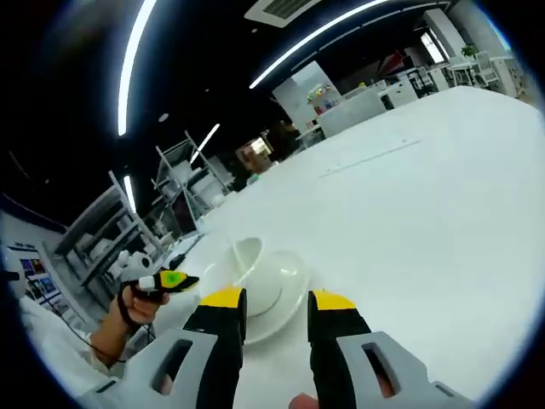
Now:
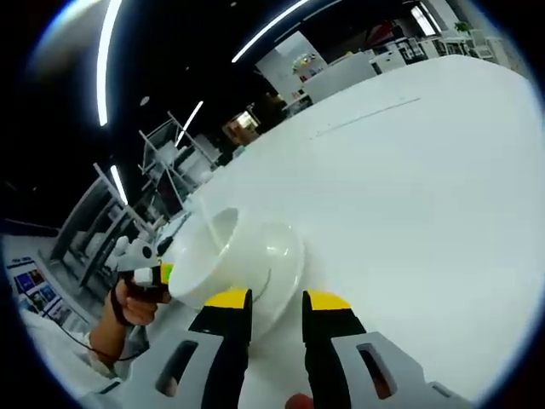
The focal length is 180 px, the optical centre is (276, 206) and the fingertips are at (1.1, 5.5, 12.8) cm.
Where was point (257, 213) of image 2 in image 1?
[268, 241]
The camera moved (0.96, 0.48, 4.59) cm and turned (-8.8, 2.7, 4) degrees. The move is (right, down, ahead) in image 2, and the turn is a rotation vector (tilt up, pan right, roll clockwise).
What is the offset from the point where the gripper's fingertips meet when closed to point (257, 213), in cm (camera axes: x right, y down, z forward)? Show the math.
In image 1: (268, 241)
Lens distortion: small
With the camera's turn undone = (268, 241) rotated by (8.8, -2.7, -4) degrees = (261, 214)
Disparity in x = 261 - 257 = 4 px, too small to triangulate
Depth ≈ 30.2 cm
Right of the camera = (x - centre x) · depth / focal length = (257 - 276) · 30.2 / 180 = -3.2 cm
Down from the camera = (y - centre y) · depth / focal length = (213 - 206) · 30.2 / 180 = 1.2 cm
Offset = (right, down, depth) - fingertips = (-3.2, 1.2, 30.2) - (1.1, 5.5, 12.8) = (-4.3, -4.3, 17.4) cm
Between the fingers? no
